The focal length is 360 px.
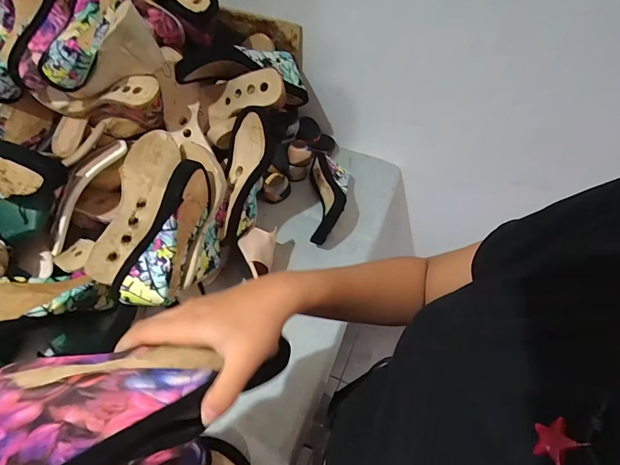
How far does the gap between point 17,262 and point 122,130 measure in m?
0.287

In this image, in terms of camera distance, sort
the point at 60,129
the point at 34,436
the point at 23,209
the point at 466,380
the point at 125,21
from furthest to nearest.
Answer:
the point at 60,129
the point at 23,209
the point at 125,21
the point at 466,380
the point at 34,436

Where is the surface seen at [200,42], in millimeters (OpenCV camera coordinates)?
(-201, -346, 653)

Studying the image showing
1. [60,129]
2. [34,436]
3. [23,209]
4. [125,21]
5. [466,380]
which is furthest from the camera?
[60,129]

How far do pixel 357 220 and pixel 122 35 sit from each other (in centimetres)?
49.4

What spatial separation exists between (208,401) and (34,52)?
0.615 meters

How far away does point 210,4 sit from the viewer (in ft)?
1.956

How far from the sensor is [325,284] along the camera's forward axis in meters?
0.316

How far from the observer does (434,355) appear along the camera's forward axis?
0.351 m

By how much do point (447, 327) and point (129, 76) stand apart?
1.964 ft

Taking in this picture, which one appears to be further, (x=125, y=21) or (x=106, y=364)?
(x=125, y=21)

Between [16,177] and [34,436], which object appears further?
[16,177]

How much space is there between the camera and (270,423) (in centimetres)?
52.1

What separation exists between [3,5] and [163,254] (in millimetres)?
482

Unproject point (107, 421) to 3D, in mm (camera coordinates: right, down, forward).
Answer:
(-138, 128, 243)

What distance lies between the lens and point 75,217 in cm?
64.4

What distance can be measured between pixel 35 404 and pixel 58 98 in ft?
1.891

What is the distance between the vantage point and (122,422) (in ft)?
0.808

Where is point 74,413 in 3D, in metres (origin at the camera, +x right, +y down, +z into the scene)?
(-0.155, 0.119, 0.234)

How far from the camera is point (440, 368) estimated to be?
347mm

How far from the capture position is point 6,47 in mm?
550

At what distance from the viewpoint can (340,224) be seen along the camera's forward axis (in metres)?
0.696

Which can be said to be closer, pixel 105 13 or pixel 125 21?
pixel 125 21
